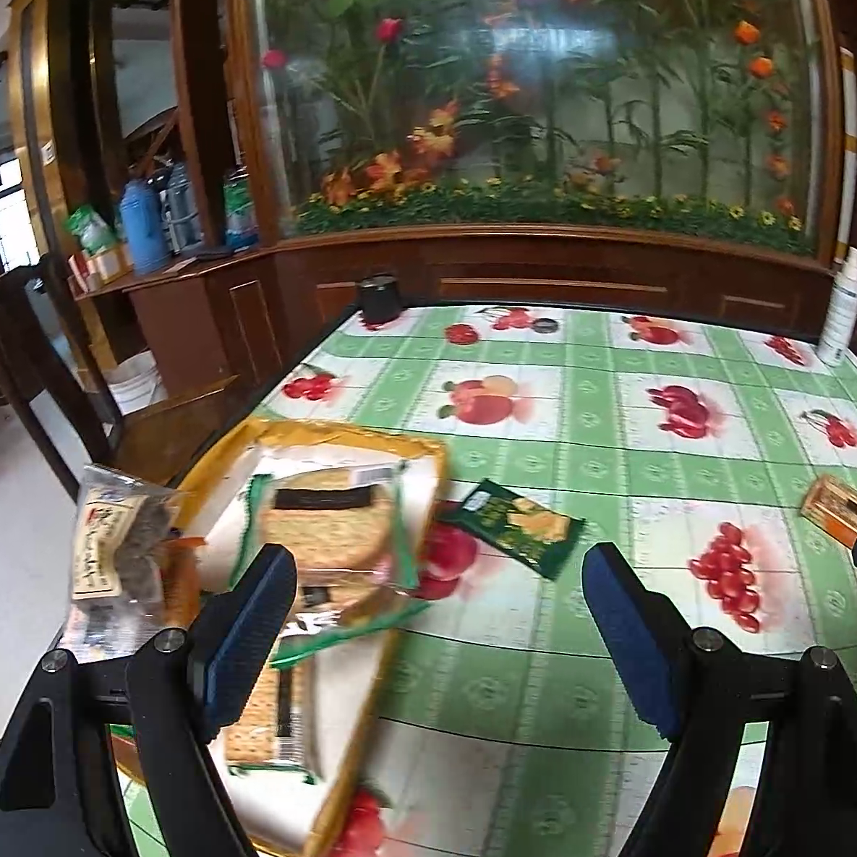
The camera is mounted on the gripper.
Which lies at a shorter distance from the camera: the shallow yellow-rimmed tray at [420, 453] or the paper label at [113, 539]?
the paper label

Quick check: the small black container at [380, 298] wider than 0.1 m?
no

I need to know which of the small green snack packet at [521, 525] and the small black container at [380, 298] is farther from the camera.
the small black container

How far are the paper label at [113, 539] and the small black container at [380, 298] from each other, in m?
0.492 m

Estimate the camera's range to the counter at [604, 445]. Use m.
0.364 m

